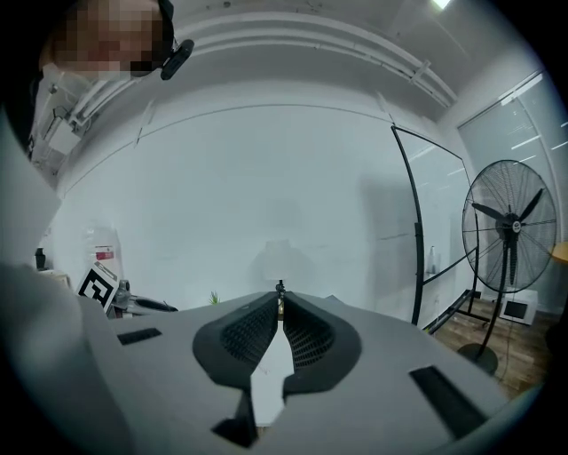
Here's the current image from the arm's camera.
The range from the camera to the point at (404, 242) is 778 mm.
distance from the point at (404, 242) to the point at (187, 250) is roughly 1484 mm
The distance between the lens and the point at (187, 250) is 735 mm.
